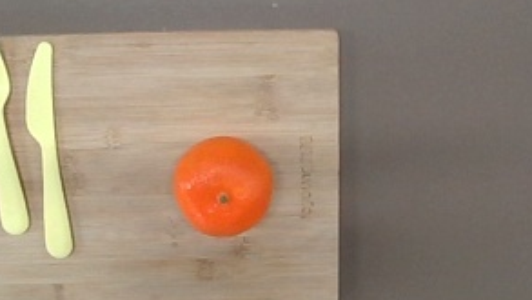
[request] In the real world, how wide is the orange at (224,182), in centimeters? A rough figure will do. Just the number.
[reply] 7
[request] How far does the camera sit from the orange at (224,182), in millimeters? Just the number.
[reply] 509
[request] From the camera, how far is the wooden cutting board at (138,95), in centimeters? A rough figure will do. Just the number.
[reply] 55
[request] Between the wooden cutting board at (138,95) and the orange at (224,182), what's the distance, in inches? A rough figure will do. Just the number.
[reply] 4
